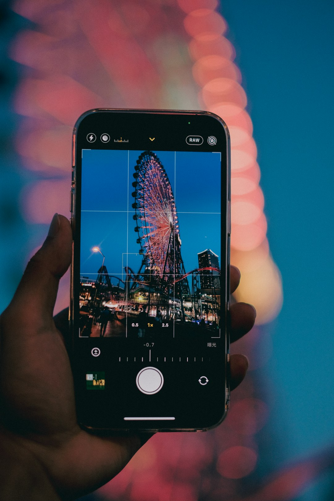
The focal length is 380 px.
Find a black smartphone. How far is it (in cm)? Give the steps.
Position in the image: (150, 269)
Endpoints: (150, 111), (150, 429)
Size in the image = 429 − 111 = 318 px
Actual size ≈ 16.3 cm
Depth = focal length × actual size ÷ size in the image = 380 × 16.3 ÷ 318 = 19.5 cm
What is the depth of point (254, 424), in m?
0.282
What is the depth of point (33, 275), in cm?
18.7
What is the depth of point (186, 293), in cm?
19.7
